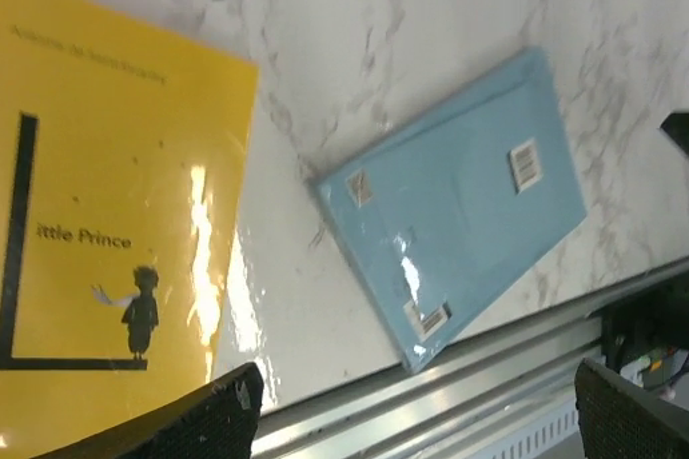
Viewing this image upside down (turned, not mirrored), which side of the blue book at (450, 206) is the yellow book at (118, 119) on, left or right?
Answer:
right
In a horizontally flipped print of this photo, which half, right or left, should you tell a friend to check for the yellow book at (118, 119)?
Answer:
right
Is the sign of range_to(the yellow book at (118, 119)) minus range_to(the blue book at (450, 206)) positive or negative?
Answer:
negative
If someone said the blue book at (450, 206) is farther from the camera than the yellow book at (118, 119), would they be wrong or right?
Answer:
right
